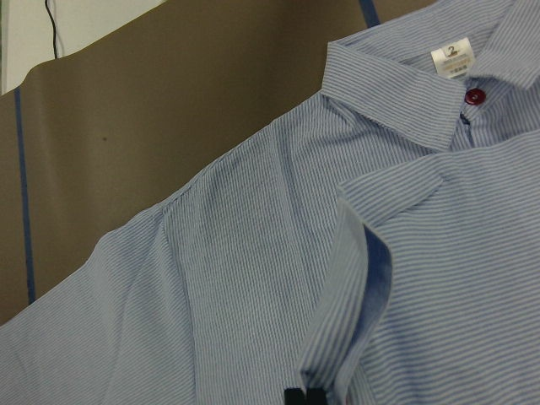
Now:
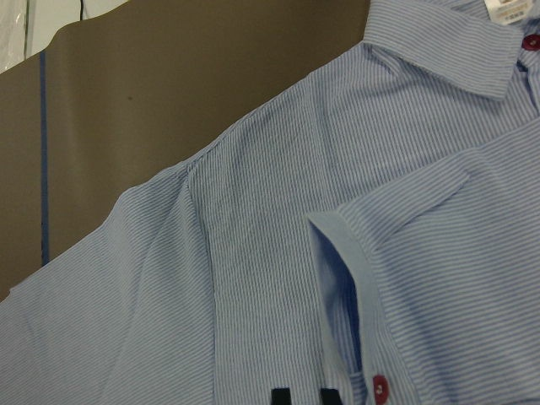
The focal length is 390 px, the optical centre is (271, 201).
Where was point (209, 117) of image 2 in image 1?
[181, 161]
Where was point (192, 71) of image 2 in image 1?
[163, 114]
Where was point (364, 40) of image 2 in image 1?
[322, 92]
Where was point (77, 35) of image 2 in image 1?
[49, 74]
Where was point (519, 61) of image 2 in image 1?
[462, 115]
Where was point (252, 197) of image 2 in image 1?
[225, 240]
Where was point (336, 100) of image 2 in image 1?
[298, 148]
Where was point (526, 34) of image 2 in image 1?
[468, 88]
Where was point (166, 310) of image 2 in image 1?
[149, 348]
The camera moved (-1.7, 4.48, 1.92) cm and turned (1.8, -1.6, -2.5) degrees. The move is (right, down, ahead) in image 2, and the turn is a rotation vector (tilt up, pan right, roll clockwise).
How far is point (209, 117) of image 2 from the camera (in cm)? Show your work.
Same point in image 1: (181, 161)
Lens distortion: small
Without the rotation = (181, 161) rotated by (-1.8, 1.6, 2.5) degrees = (194, 170)
Parallax in y = 170 − 117 = 53 px
Pixels from centre = 170 − 201 = -31 px
Depth = (focal length × move down − pixels from centre × move ahead) ÷ parallax = (390 × 4.48 − (-31) × 1.92) ÷ 53 = (1747.2 − (-59.52)) ÷ 53 = 1806.72 ÷ 53 = 34.1 cm
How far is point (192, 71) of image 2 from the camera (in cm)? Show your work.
Same point in image 1: (163, 114)
Lens distortion: small
Without the rotation = (163, 114) rotated by (-1.8, 1.6, 2.5) degrees = (179, 123)
Parallax in y = 123 − 71 = 52 px
Pixels from centre = 123 − 201 = -78 px
Depth = (focal length × move down − pixels from centre × move ahead) ÷ parallax = (390 × 4.48 − (-78) × 1.92) ÷ 52 = (1747.2 − (-149.76)) ÷ 52 = 1896.96 ÷ 52 = 36.5 cm
